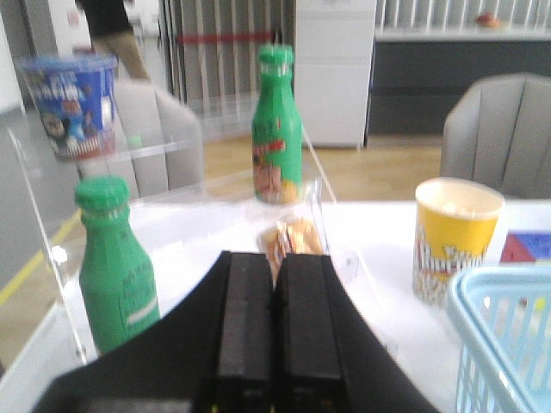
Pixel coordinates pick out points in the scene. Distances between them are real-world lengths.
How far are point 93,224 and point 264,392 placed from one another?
32.6 cm

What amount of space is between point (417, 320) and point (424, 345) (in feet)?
0.157

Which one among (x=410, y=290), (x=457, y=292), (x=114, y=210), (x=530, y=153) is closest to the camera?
(x=114, y=210)

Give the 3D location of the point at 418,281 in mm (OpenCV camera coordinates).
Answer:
(225, 149, 670)

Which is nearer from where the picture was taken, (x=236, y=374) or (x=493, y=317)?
(x=236, y=374)

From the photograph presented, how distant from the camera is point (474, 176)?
5.639 feet

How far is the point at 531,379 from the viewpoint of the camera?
1.598ft

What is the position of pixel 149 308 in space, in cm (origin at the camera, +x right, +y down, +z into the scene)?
(-12.1, 11.6, 40.6)

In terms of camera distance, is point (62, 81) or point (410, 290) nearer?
point (62, 81)

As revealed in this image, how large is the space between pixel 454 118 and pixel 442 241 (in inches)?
45.46

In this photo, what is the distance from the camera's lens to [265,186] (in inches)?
21.60

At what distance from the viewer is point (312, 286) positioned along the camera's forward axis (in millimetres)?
96

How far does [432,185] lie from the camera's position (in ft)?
2.149

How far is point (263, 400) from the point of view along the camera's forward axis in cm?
7.2

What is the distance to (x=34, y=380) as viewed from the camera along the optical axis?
0.542 metres

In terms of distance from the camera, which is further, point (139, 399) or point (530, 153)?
point (530, 153)

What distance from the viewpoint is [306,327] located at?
0.081 meters

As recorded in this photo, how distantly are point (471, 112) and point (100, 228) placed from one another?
158.0 cm

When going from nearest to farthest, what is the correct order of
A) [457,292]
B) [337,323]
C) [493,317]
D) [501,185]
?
[337,323] → [457,292] → [493,317] → [501,185]

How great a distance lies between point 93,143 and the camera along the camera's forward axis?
1.514 feet

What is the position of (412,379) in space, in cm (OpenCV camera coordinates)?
(17.5, 24.6, 54.5)

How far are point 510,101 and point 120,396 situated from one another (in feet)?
6.034

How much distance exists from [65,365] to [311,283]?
0.589 m
